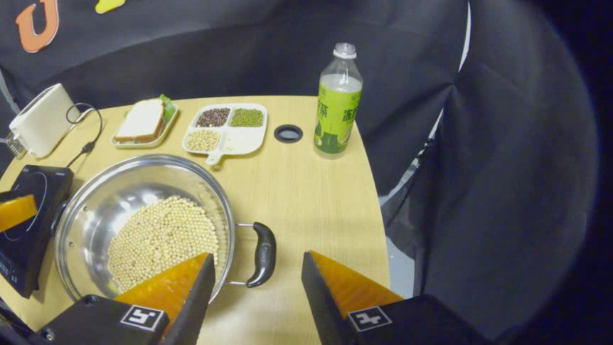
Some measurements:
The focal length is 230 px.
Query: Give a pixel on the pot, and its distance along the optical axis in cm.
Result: column 107, row 205, 24.9 centimetres
